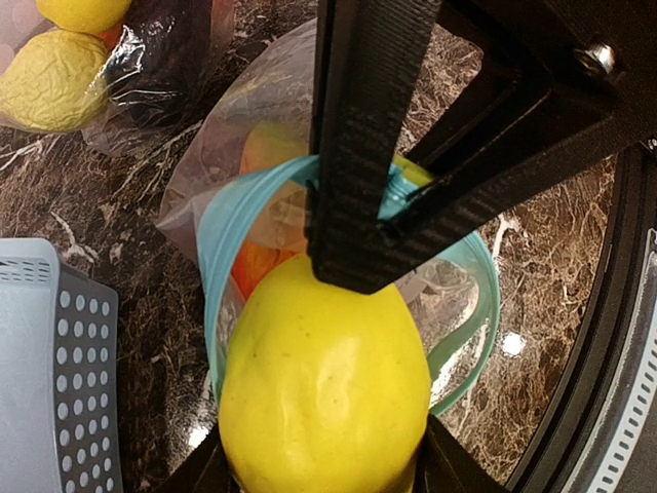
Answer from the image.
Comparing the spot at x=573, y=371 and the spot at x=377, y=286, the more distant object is the spot at x=573, y=371.
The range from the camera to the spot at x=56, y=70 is 14.9 cm.
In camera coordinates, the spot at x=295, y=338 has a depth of 6.9 cm.
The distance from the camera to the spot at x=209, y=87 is 26.6 cm.
